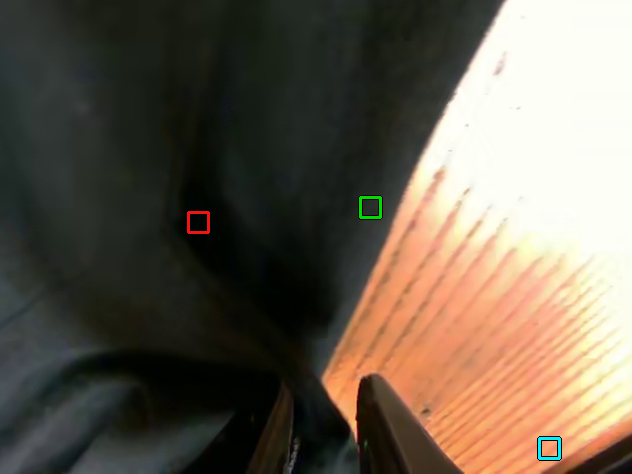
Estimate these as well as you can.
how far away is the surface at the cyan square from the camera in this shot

Estimated at 0.17 meters.

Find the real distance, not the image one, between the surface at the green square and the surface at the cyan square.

About 0.15 meters, straight-line.

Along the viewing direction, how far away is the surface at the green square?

It's about 0.10 meters away.

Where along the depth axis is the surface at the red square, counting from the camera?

About 0.11 meters from the camera.

